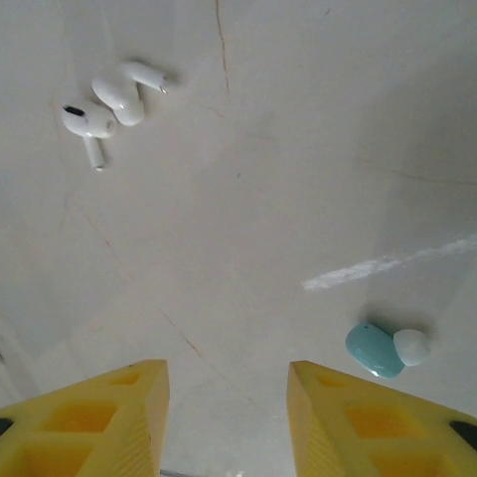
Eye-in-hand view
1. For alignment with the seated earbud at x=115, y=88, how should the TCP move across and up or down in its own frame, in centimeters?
left 4.2, then up 5.8
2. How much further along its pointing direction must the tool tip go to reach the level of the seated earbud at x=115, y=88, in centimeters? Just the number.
8.5
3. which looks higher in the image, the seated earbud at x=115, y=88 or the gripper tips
the seated earbud at x=115, y=88
